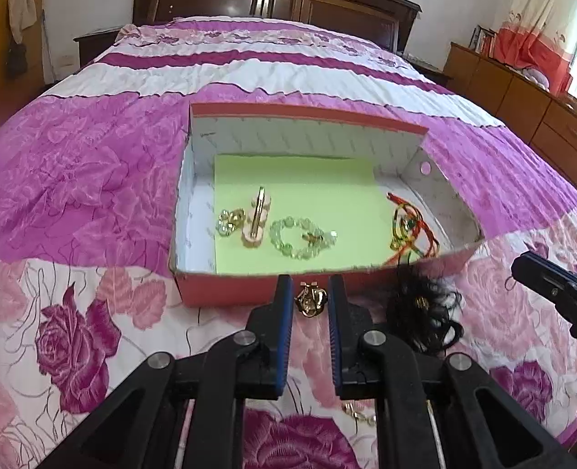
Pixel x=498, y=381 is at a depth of 167mm.
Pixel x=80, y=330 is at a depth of 153mm.
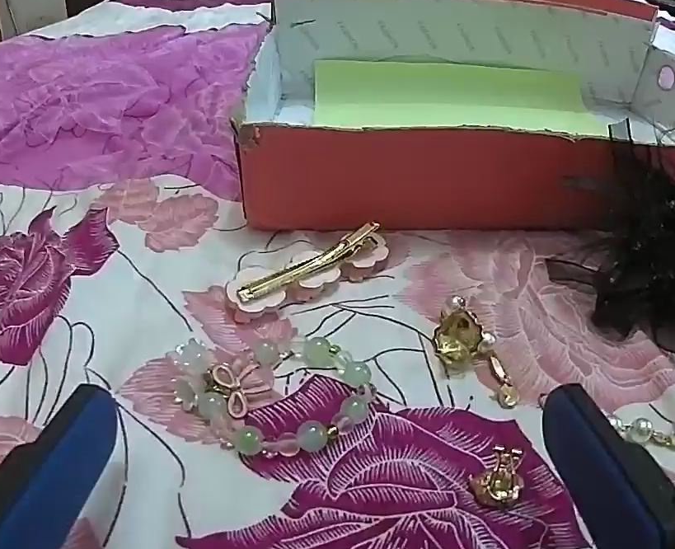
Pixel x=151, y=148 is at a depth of 270mm.
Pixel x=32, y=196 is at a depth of 224mm.
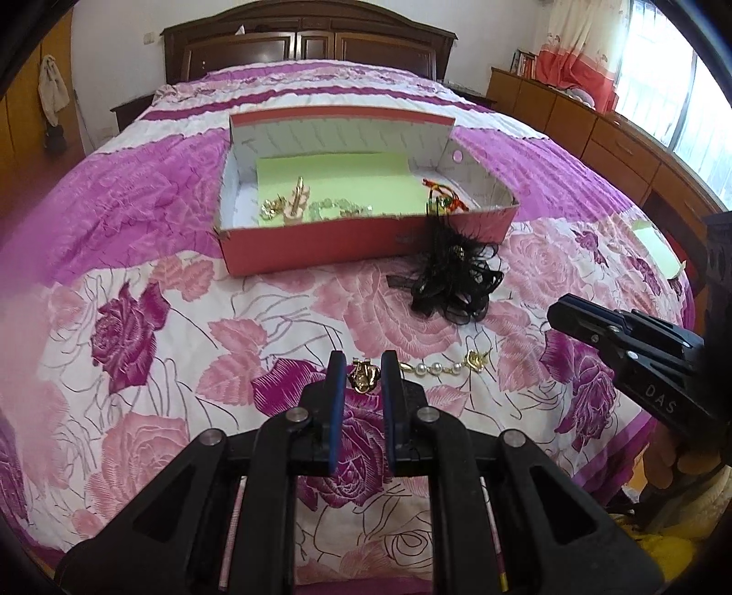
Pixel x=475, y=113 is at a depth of 821mm.
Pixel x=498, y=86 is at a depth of 1646mm.
